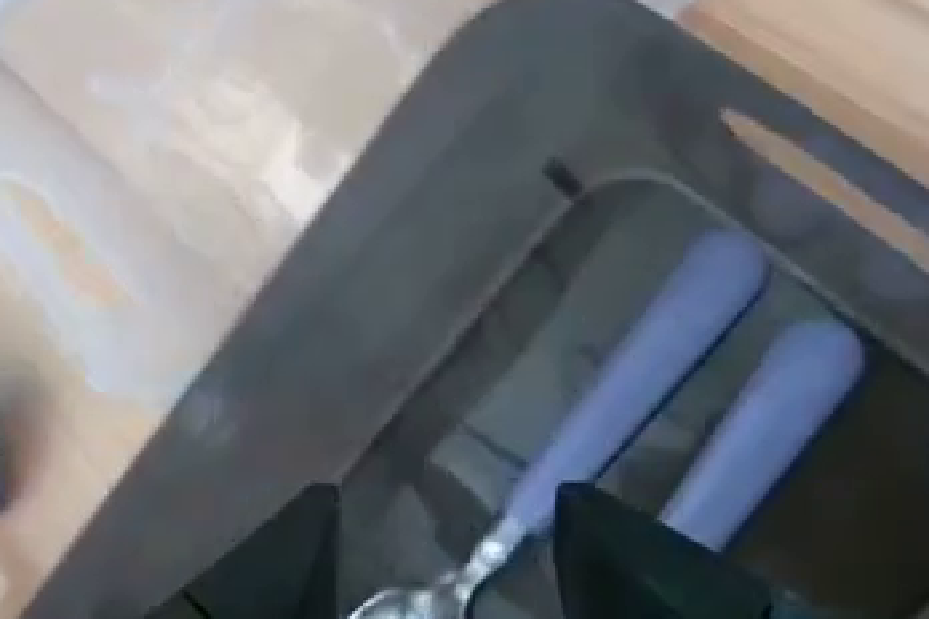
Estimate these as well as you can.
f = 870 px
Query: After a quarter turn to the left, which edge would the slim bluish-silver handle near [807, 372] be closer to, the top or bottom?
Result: top
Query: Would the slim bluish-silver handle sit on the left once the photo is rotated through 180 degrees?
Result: yes
